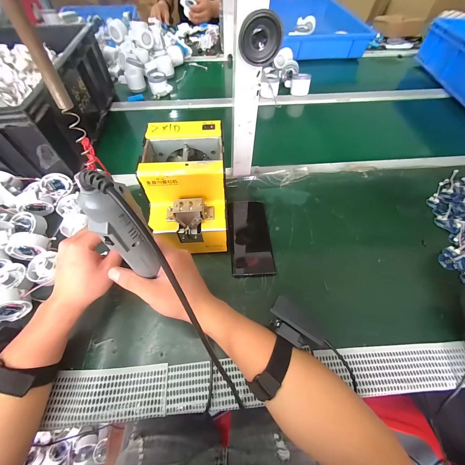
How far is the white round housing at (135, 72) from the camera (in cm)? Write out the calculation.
Edge pixels: (132, 57), (136, 93)
Actual size ~ 12.3 cm
Apparent size = sqrt((136 - 132)**2 + (93 - 57)**2) = 36 px
Focal length ~ 220 px
Depth = focal length * actual size / apparent size = 220 * 12.3 / 36 = 75.2 cm
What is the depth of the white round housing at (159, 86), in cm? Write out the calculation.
Edge pixels: (154, 71), (164, 96)
Actual size ~ 8.9 cm
Apparent size = sqrt((164 - 154)**2 + (96 - 71)**2) = 27 px
Depth = focal length * actual size / apparent size = 220 * 8.9 / 27 = 72.5 cm
